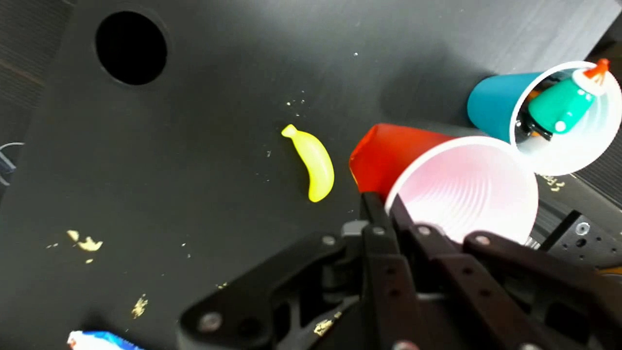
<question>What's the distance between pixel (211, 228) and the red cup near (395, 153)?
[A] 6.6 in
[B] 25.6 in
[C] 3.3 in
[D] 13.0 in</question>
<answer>[D] 13.0 in</answer>
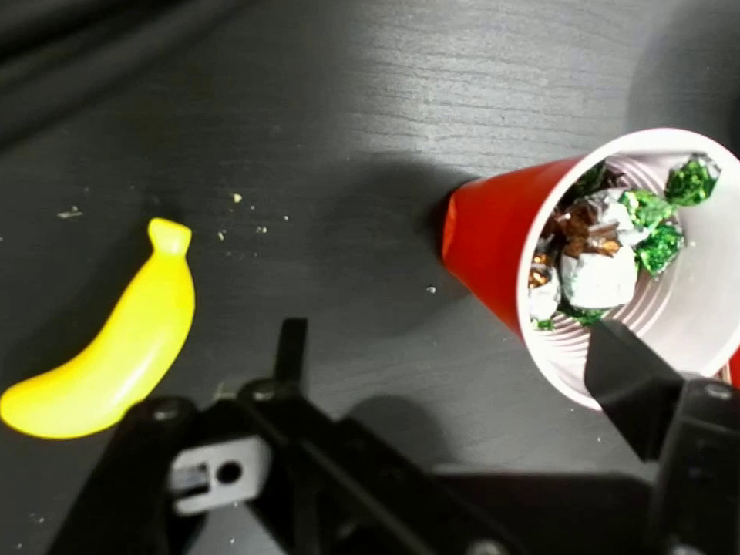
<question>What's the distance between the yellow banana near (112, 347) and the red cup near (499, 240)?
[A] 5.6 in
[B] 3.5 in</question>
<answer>[A] 5.6 in</answer>
